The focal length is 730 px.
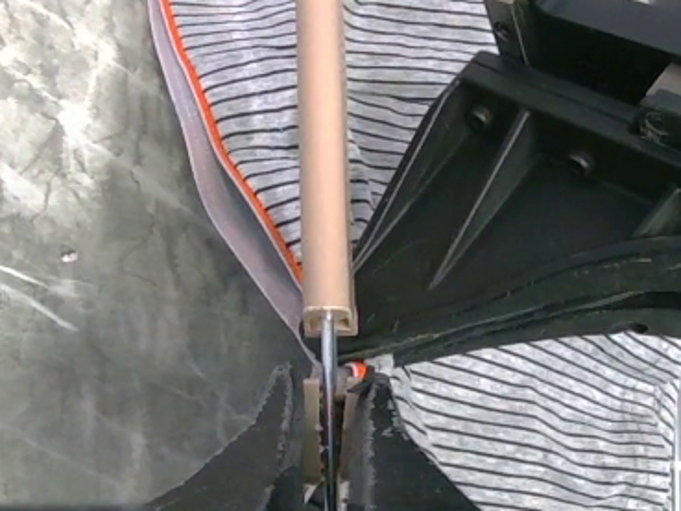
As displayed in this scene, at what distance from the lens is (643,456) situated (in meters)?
0.306

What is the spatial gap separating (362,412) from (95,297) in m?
0.137

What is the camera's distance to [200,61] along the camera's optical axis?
255mm

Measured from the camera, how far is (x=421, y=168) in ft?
0.611

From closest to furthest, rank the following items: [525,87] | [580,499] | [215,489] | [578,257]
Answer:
1. [215,489]
2. [578,257]
3. [525,87]
4. [580,499]

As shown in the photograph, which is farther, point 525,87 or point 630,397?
point 630,397

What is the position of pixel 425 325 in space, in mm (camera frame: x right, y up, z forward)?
(20, -17, 170)

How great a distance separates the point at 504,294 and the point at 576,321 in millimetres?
23

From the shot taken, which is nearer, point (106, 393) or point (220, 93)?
point (106, 393)

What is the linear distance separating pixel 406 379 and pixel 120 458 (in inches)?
4.03

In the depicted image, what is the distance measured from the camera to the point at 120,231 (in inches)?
9.29

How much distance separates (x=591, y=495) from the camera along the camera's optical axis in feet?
0.944

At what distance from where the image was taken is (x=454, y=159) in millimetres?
186

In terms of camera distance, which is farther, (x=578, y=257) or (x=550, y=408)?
(x=550, y=408)

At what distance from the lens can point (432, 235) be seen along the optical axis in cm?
17.9

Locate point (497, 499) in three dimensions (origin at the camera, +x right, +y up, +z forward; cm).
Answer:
(6.0, -9.3, 26.7)

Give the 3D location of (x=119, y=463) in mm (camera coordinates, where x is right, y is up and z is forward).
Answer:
(-67, -63, 218)

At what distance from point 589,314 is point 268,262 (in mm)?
108

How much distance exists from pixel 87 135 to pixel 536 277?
6.12 inches

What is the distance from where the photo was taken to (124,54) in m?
0.252

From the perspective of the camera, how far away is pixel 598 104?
0.162 m

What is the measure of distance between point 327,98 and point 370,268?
46mm

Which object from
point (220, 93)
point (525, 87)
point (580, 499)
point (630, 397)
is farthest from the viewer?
point (630, 397)
